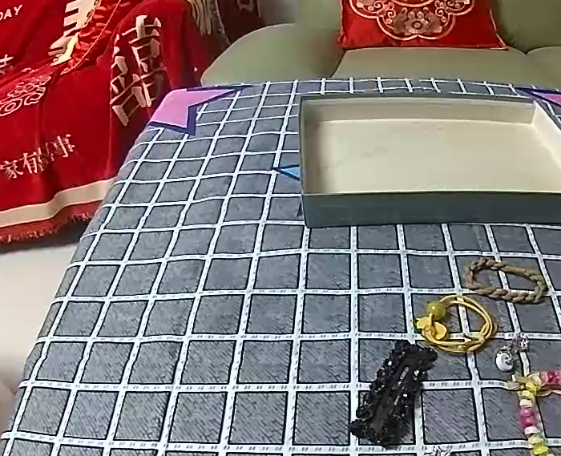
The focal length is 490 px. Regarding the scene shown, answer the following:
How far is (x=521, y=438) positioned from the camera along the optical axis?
254 mm

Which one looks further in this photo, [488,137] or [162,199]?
[488,137]

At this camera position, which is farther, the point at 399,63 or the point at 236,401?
the point at 399,63

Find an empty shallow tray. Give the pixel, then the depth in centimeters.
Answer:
[454,208], 41.3 centimeters

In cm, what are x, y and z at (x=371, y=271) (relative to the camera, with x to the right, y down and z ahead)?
(7.1, 3.3, 38.2)

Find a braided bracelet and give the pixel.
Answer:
(507, 281)

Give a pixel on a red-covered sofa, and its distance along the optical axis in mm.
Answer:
[5,76], 1464 mm

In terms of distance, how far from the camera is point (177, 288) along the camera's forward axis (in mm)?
391

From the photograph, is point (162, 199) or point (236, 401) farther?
point (162, 199)

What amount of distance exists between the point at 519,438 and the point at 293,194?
30.3 centimetres

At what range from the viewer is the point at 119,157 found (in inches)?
47.23

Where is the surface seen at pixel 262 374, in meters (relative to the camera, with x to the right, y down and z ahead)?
(-0.012, 0.096, 0.316)

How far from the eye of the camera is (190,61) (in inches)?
42.70

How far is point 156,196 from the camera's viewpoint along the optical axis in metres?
0.506

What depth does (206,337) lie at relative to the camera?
34.6 centimetres

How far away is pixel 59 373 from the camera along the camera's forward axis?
33.5 cm

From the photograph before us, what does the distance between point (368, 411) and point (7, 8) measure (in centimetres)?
191.0

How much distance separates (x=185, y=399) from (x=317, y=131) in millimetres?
360

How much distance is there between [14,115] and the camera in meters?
1.181

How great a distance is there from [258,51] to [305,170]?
64.5cm

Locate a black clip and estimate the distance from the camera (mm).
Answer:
[393, 391], 290 mm

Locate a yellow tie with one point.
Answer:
(456, 320)
